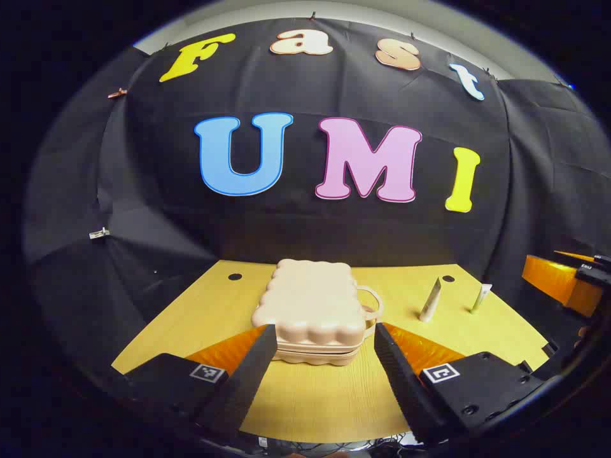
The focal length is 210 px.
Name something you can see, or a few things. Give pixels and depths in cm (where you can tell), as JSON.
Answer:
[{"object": "wooden table", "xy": [314, 401]}, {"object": "small beige suitcase", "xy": [314, 305], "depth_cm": 36.0}]

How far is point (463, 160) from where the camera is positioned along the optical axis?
560 mm

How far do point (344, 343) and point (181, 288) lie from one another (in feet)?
2.560

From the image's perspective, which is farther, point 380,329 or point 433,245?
point 433,245

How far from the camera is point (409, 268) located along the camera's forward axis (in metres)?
0.770

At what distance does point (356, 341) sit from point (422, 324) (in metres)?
0.285

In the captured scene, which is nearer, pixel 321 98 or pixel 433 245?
pixel 321 98

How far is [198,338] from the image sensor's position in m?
0.401

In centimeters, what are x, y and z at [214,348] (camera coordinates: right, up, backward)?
(-6.0, -8.5, -9.9)

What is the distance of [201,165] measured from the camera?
1.960ft

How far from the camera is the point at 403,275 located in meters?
0.717

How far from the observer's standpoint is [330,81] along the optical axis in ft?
1.608

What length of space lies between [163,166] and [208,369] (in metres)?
0.796

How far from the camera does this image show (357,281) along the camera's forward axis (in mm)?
691

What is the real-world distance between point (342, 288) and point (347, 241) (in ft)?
1.064

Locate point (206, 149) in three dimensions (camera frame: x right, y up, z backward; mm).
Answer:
(-335, 299, -574)

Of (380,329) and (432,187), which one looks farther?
(432,187)

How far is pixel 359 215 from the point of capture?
26.83 inches
